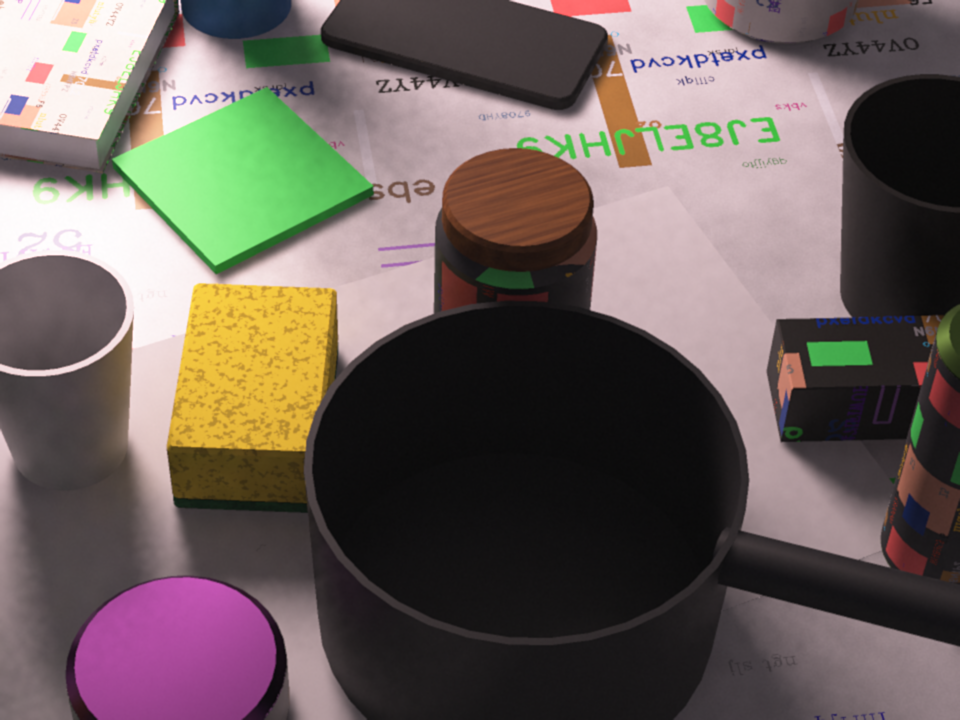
The distance from the camera to the spot at (522, 282) is 854 millimetres.
The cup near (78, 400) lies at roughly 848 millimetres from the camera.
Looking at the phone near (474, 44) and the sponge near (250, 395), the camera sits closer to the sponge.
The tile near (242, 179) has a depth from the camera of 1026 millimetres.
The distance from the camera to the spot at (749, 142) comes out to 1064 millimetres.
